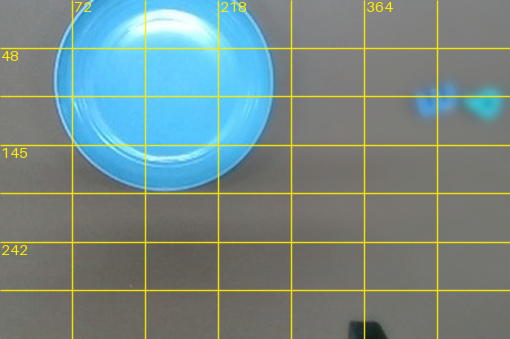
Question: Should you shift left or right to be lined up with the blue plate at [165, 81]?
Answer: Easy: left.

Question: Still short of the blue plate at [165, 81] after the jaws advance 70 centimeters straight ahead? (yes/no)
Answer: No.

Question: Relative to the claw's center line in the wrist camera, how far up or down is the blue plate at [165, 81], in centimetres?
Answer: A correction of 4.9 centimeters up.

